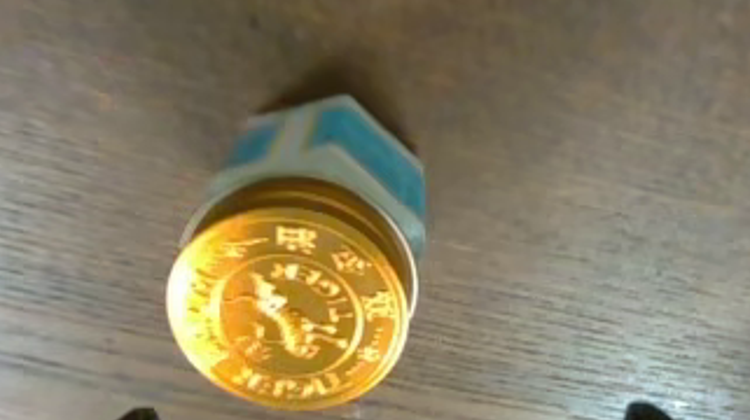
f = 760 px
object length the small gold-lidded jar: 6 cm.
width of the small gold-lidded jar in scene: 4 cm.
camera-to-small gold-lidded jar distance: 11 cm.
